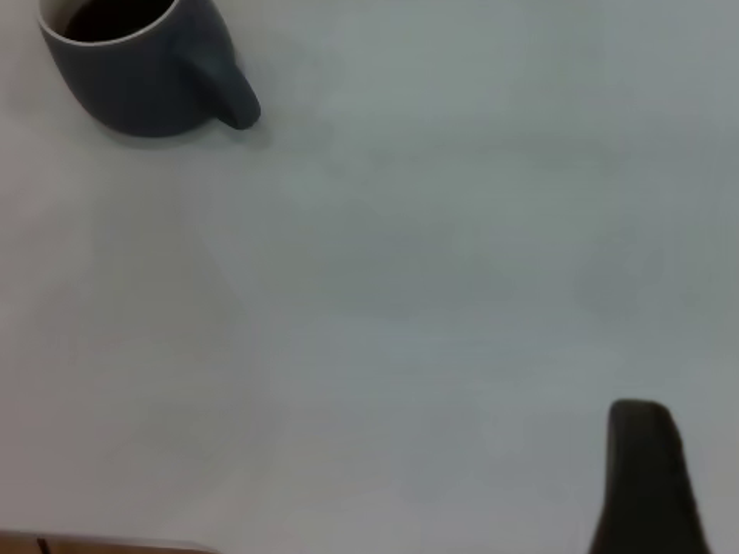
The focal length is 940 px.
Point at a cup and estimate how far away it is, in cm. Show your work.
Location: (141, 64)
Endpoints: (65, 80), (218, 13)
Size in the image = √((218 - 65)² + (80 - 13)²) = 167 px
Real size ≈ 8.9 cm
Distance = focal length × real size / size in the image = 940 × 8.9 / 167 = 50.1 cm
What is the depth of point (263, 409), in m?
0.475
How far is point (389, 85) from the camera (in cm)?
57.1
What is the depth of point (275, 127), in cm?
55.7
